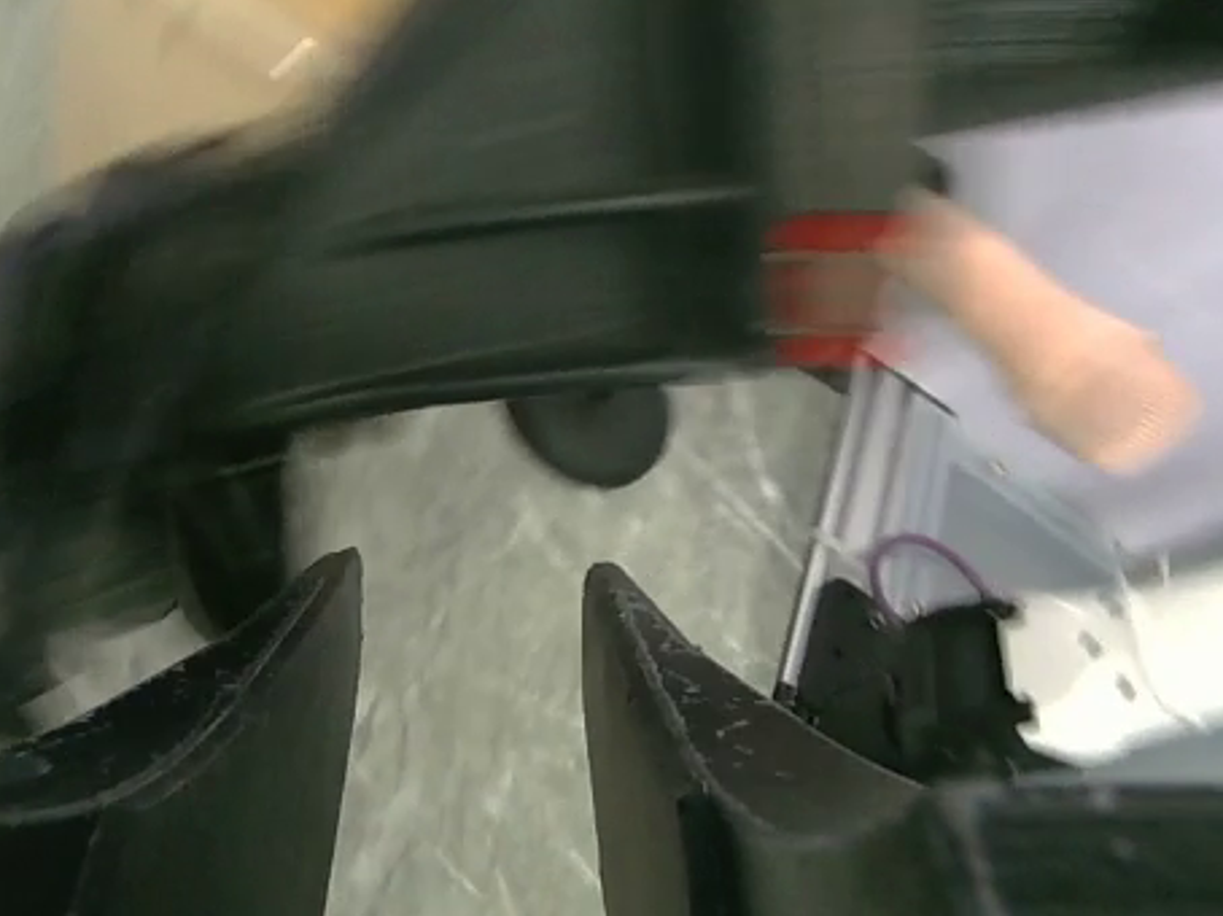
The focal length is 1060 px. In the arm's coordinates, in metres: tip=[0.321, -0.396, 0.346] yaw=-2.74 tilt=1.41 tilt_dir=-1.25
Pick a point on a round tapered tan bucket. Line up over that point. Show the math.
Round tapered tan bucket: pixel (208, 14)
Where the gripper would land: (111, 861)
Gap right in the picture ≈ -0.046 m (measured parallel to the ground, though from here the point appears right of the landing spot)
Gap up in the picture ≈ 0.203 m
Picture right, in the arm's axes = (cos(yaw), sin(yaw)) = (cos(-2.74), sin(-2.74)) = (-0.920, -0.391)
Picture up, in the arm's axes = (-sin(yaw), cos(yaw)) = (0.391, -0.920)
Move = gap right × picture right + gap up × picture up = -0.046 × (-0.920, -0.391) + 0.203 × (0.391, -0.920) = (0.122, -0.169) m
Target = tip + move = (0.321, -0.396) + (0.122, -0.169) = (0.443, -0.565) m
Length of the move = √(0.122² + (-0.169)²) = 0.208 m
Lined up before the move (within 0.02 m)? 0.208 ≥ 0.02, so no
